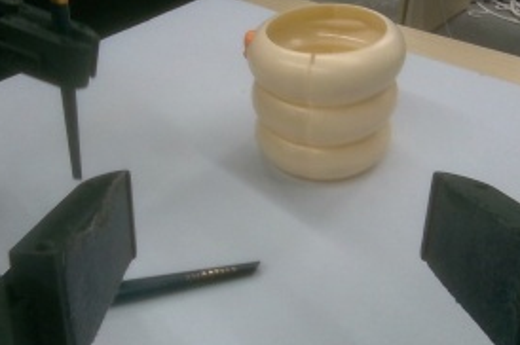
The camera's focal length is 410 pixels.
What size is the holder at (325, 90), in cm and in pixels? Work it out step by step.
True size ≈ 13.0 cm
Opposite edges: (325, 4), (325, 181)
Size in pixels = 181 - 4 = 177 px
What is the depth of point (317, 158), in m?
0.28
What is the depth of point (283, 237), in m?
0.27
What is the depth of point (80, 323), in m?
0.07
